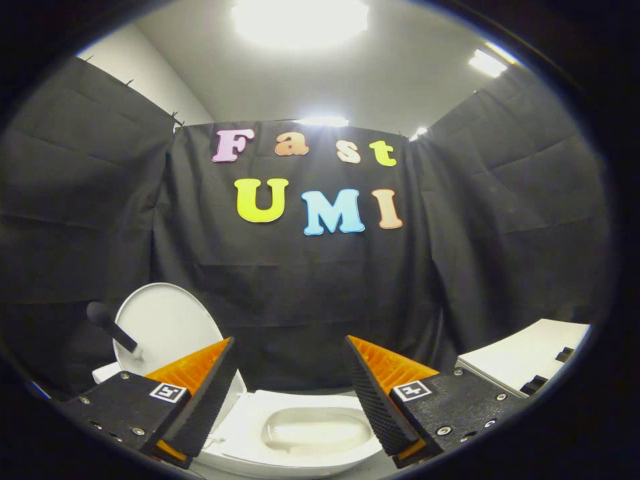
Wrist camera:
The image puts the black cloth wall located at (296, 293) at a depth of 111.1 cm.
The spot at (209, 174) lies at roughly 112.4 cm from the camera.
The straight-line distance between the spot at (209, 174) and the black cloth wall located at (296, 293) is 93.8 cm.
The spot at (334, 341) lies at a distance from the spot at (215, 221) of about 100.3 cm.
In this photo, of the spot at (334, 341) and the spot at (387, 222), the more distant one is the spot at (387, 222).
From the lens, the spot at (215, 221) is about 107.2 cm away.
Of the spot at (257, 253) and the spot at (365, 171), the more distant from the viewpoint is the spot at (365, 171).
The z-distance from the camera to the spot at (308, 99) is 222.4 cm.
